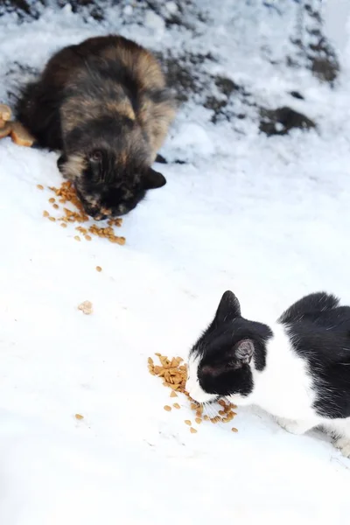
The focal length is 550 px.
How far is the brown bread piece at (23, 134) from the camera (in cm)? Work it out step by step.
Opposite edges: (12, 123), (32, 146)
Actual size ≈ 27.4 cm
Size in the image = sqrt((32 - 12)^2 + (146 - 123)^2) = 30 px
Depth = focal length * actual size / size in the image = 550 * 27.4 / 30 = 502.3 cm
